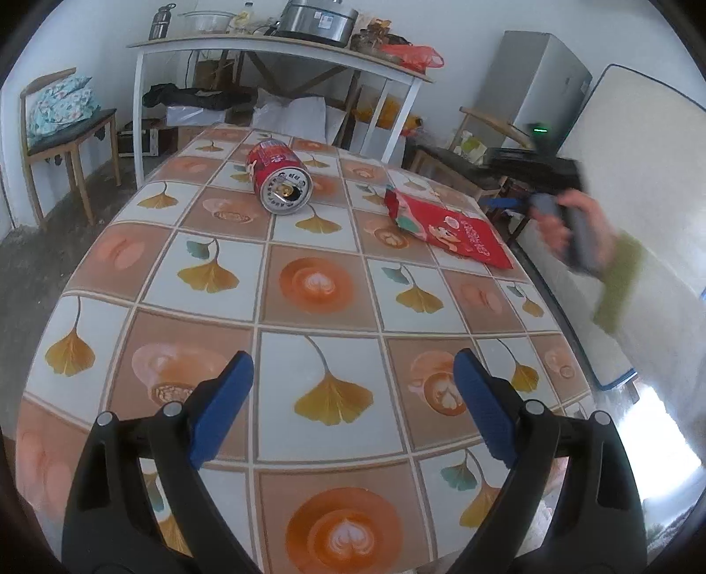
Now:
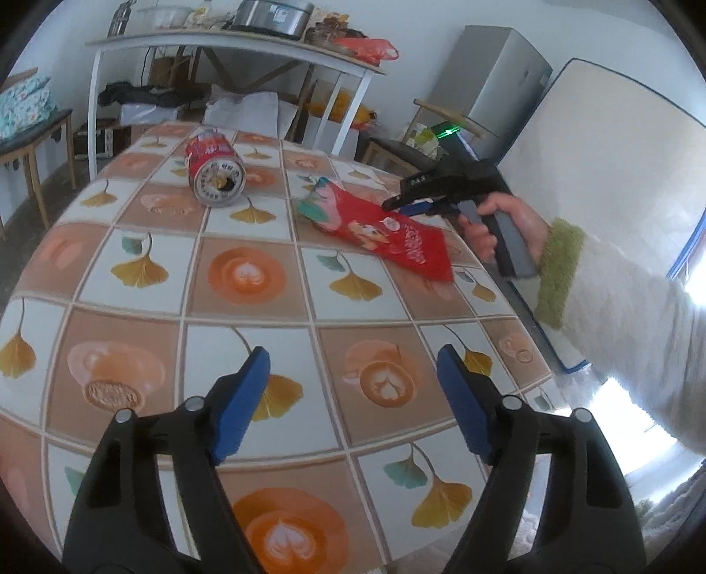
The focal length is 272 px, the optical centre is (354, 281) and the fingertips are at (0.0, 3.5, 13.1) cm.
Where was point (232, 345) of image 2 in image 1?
[306, 352]
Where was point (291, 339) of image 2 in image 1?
[361, 348]
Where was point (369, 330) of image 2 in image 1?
[432, 341]
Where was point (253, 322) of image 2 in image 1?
[326, 331]
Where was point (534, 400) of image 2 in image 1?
[573, 414]
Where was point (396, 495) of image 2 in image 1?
[449, 496]
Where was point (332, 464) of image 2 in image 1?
[396, 466]
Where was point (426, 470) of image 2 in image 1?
[476, 474]
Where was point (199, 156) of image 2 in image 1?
[265, 164]
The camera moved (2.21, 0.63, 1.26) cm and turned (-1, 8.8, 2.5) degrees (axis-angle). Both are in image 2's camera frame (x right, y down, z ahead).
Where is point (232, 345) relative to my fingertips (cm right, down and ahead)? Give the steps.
Same point in image 1: (306, 352)
Lens distortion: too large to triangulate
Depth by eye ≈ 16.4 cm
Right of the camera ≈ -8.1 cm
Down from the camera ≈ 4.2 cm
Offset = (right, down, depth) - fingertips = (-8.1, 4.2, 16.4) - (0.0, 3.5, 13.1) = (-8.1, 0.7, 3.3) cm
Would closing now pinch that exact spot? no
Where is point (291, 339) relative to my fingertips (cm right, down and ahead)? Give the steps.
Same point in image 1: (361, 348)
Lens distortion: too large to triangulate
Depth by eye ≈ 18.7 cm
Right of the camera ≈ -4.5 cm
Down from the camera ≈ 4.1 cm
Offset = (right, down, depth) - fingertips = (-4.5, 4.1, 18.7) - (0.0, 3.5, 13.1) = (-4.5, 0.6, 5.6) cm
Would closing now pinch that exact spot? no
